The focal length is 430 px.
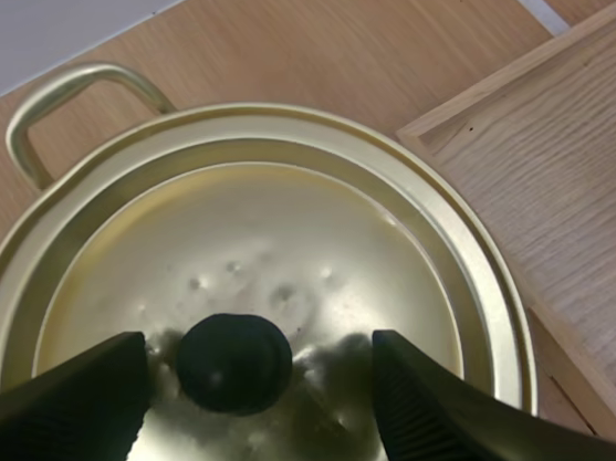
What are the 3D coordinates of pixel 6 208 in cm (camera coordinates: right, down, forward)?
(-15.5, -1.1, 21.8)

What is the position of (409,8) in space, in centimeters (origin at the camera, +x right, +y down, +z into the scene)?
(5.9, -12.9, 25.1)

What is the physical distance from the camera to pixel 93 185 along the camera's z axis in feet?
0.459

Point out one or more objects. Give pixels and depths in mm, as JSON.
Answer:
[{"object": "small round black knob", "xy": [236, 362], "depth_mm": 100}]

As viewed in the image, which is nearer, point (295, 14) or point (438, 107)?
point (438, 107)

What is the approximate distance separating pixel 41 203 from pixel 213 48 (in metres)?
0.146

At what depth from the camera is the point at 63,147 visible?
8.94 inches

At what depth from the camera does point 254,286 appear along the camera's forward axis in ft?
0.425

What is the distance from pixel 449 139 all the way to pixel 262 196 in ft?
0.386

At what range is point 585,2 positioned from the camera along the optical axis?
251 millimetres

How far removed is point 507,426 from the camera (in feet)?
0.213

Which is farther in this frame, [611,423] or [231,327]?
[611,423]

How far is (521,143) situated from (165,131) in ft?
0.560

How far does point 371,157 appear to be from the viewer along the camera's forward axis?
0.145 m

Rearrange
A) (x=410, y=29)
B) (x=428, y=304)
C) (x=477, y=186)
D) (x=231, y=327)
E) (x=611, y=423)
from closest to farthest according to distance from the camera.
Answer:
1. (x=231, y=327)
2. (x=428, y=304)
3. (x=611, y=423)
4. (x=477, y=186)
5. (x=410, y=29)

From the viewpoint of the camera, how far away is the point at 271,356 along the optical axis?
0.340ft

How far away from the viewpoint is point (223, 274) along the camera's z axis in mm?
132

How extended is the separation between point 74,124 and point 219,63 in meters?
0.085
